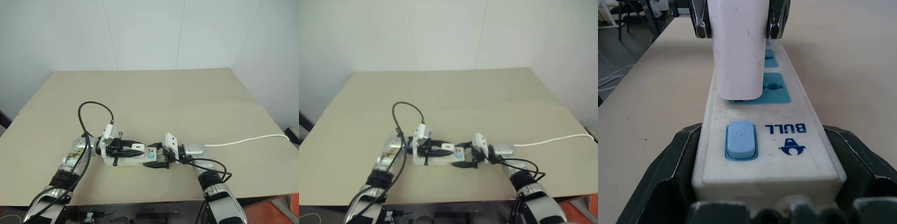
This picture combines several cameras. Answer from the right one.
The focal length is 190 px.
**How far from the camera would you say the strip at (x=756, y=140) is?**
7.3 cm

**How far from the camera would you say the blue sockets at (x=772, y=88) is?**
10.6 cm

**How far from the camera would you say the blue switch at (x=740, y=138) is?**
7.0 cm

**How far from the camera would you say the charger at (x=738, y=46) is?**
7.2 cm

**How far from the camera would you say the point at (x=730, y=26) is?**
6.8 cm

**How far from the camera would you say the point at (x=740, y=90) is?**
8.3 cm

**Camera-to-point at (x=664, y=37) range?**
29.1 cm

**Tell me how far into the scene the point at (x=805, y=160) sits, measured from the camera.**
6.6 cm

